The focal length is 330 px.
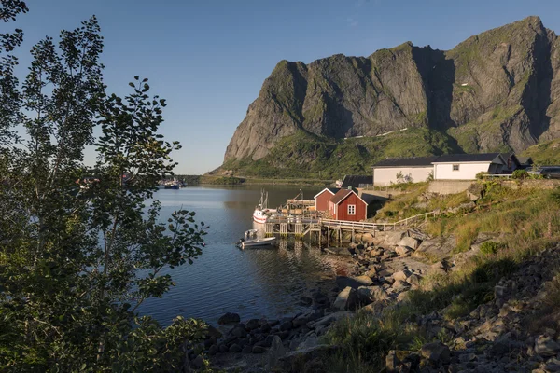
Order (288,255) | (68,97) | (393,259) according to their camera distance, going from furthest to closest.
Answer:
(288,255)
(393,259)
(68,97)

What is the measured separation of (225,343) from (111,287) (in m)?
14.1

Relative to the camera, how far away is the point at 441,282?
1777cm

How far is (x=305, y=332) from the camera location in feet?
61.5

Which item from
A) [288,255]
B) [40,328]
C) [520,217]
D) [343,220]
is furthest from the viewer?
[343,220]

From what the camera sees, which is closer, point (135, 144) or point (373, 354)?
point (135, 144)

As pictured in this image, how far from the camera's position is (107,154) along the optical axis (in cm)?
600

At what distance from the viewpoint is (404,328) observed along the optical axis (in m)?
11.2

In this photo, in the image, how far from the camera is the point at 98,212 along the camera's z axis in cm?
575

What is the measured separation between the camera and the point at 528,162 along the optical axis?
79188 millimetres

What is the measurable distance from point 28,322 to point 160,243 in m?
2.45

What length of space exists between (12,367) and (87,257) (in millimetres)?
1926

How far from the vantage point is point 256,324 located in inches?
813

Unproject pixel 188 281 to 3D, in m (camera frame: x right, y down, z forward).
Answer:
(-8.43, 8.69, 30.55)

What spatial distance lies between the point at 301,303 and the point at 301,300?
12.9 inches

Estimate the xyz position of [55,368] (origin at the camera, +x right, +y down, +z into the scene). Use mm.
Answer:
(-3395, 2760, 5039)

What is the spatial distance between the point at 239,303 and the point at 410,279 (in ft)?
41.9

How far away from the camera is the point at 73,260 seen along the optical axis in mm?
5875

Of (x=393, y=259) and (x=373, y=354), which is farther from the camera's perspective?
(x=393, y=259)

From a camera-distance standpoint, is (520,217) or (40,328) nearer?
(40,328)

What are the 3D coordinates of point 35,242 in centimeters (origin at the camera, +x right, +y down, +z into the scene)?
(-555, 128, 758)

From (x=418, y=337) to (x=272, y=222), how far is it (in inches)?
1731

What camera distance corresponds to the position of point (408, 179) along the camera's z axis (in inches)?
2217
